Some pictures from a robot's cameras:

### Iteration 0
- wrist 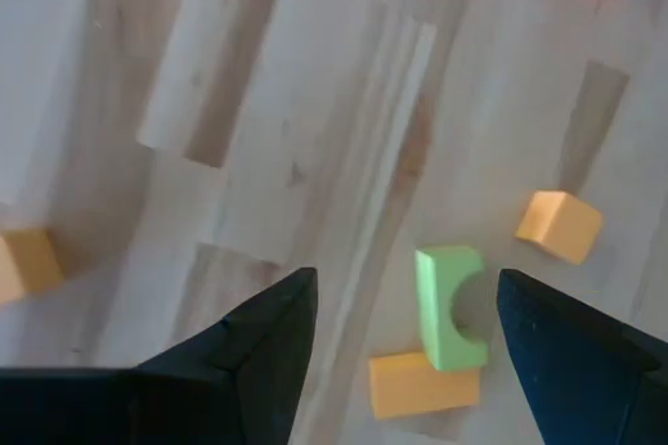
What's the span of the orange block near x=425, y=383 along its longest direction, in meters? roughly 0.061 m
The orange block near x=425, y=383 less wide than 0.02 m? no

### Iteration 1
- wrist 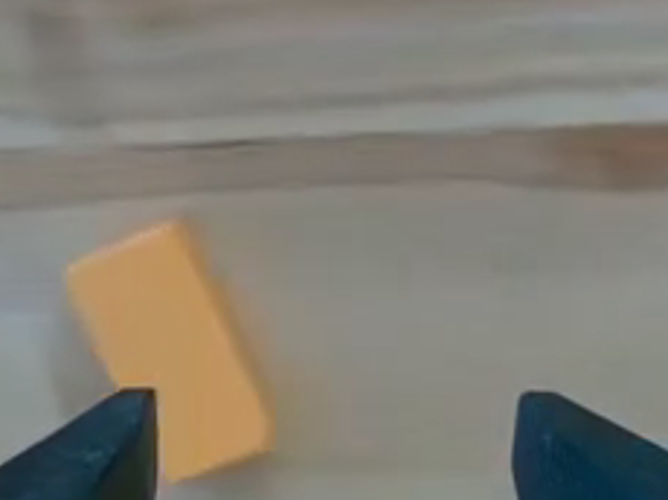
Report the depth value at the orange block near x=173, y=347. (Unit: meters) roughly 0.240 m
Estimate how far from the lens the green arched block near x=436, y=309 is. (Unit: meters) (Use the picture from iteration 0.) roughly 0.210 m
